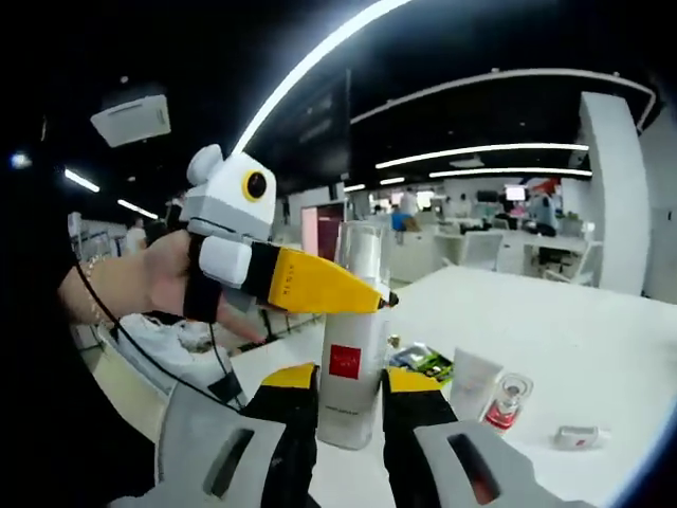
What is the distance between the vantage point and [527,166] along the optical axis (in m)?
3.623

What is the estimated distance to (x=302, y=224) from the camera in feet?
3.209

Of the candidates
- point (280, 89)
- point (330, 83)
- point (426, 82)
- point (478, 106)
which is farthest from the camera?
point (478, 106)

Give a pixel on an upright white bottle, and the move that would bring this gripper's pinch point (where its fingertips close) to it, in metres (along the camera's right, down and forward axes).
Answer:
(347,365), offset (-0.013, -0.008, -0.032)

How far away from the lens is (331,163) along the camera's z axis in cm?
60.4

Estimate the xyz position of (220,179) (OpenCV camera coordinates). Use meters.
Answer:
(-0.095, -0.061, 0.133)

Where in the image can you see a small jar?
[580,436]

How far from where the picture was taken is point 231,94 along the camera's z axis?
74.09 inches

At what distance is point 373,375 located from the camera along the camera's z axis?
96mm

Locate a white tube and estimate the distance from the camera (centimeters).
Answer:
(473,383), 18.8 centimeters

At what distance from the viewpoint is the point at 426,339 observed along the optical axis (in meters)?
0.547

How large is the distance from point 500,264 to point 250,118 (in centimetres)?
380.4

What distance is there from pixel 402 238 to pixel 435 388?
120.68 inches

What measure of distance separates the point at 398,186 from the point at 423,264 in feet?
11.591

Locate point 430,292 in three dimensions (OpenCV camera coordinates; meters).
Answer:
(0.316, 0.115, 0.862)

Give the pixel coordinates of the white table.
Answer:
[571, 339]

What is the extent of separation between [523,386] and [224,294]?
0.293 meters

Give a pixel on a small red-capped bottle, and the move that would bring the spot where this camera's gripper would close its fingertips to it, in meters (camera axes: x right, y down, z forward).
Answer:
(506, 402), offset (0.147, 0.087, 0.027)

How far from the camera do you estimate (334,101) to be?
54.5 centimetres

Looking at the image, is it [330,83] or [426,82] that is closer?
[330,83]

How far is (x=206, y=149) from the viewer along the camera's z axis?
13.6 cm

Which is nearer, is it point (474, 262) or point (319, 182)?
point (319, 182)
